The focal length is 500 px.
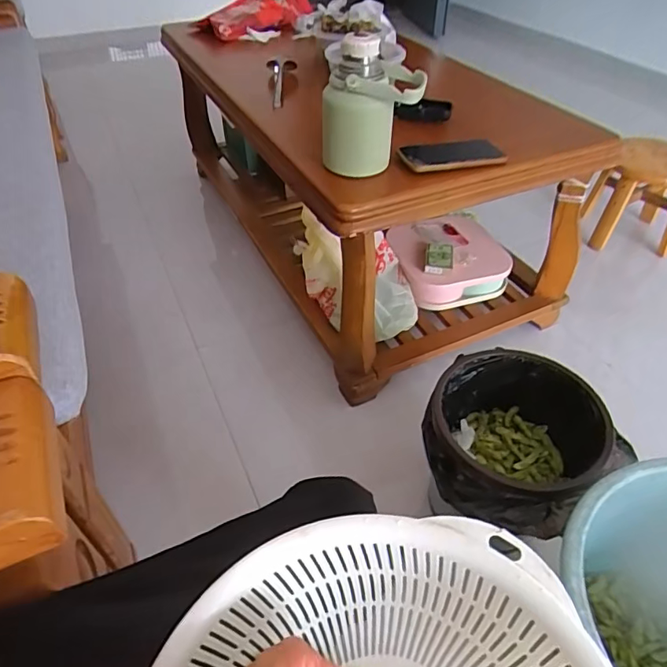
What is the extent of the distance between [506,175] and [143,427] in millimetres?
760

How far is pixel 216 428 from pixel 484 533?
0.70 m

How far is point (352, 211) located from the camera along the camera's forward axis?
701 mm

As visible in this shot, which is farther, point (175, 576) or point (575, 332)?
point (575, 332)

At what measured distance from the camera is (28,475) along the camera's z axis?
279 millimetres

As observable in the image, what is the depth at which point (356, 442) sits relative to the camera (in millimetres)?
979

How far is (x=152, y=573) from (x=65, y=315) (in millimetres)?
379

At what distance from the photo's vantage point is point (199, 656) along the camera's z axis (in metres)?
0.31

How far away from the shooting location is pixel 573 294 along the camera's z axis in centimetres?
123.5

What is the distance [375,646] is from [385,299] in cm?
72.0

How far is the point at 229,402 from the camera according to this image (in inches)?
42.80

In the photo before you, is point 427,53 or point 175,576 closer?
point 175,576

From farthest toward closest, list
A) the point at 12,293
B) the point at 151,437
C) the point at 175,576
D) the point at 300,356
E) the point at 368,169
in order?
the point at 300,356 → the point at 151,437 → the point at 368,169 → the point at 12,293 → the point at 175,576

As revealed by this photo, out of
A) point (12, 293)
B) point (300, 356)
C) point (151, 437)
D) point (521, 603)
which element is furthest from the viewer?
point (300, 356)

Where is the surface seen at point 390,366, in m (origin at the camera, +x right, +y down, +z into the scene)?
(0.111, 0.065, 0.977)

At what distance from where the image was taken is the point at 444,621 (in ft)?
1.13

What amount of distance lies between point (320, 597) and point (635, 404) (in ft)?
2.79

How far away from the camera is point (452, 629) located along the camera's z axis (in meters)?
0.34

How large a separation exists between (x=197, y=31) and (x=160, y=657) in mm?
1539

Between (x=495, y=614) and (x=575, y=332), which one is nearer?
(x=495, y=614)

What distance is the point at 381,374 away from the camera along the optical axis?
95.2cm

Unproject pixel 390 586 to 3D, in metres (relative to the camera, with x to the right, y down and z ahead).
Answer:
(0.040, 0.179, 0.354)

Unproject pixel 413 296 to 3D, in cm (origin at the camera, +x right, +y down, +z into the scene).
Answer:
(16.6, -7.8, 104.2)
